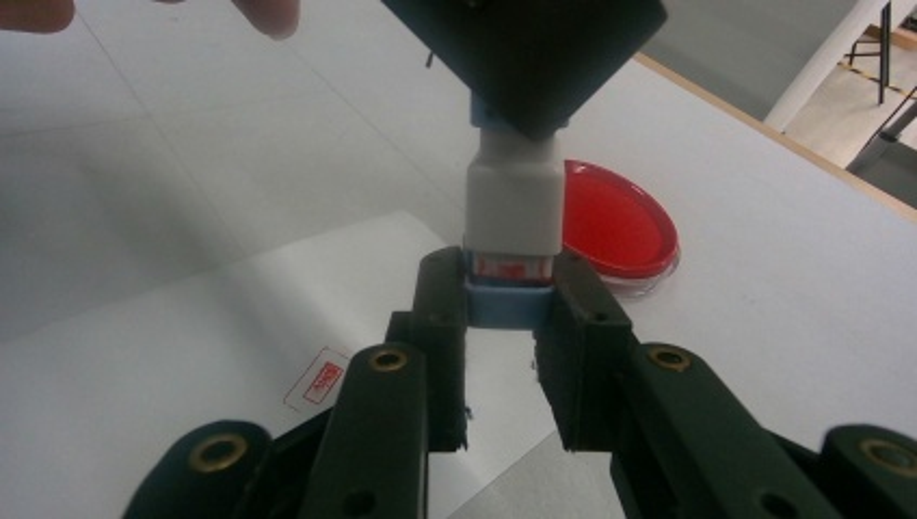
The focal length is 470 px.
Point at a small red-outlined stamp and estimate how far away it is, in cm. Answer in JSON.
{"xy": [310, 394], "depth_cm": 13.5}
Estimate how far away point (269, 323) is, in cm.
14.7
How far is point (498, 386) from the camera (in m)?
0.152
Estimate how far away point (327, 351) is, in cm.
14.6
